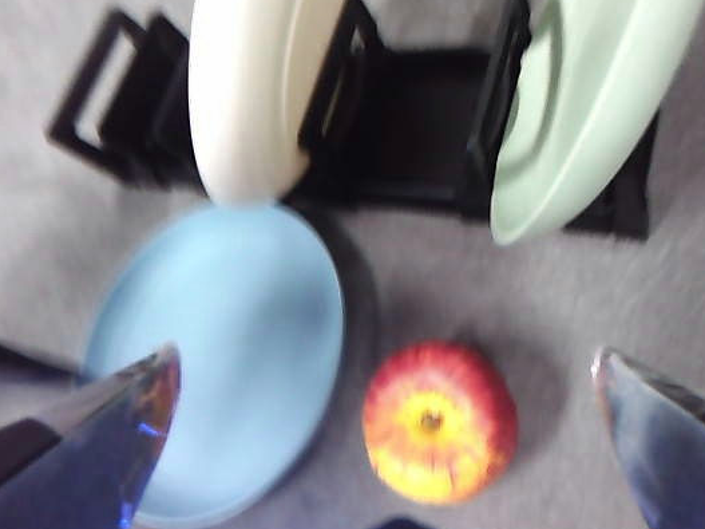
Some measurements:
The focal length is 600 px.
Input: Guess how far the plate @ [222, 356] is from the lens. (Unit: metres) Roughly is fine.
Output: 0.40 metres.
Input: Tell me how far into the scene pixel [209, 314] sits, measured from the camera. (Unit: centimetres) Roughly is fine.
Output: 41 centimetres.
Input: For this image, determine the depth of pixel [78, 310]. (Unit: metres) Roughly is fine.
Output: 0.48 metres.
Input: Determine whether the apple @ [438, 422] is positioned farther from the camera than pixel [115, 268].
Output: No.
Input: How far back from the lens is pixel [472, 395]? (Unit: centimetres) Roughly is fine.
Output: 25 centimetres.
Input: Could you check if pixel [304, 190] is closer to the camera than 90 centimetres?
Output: Yes.
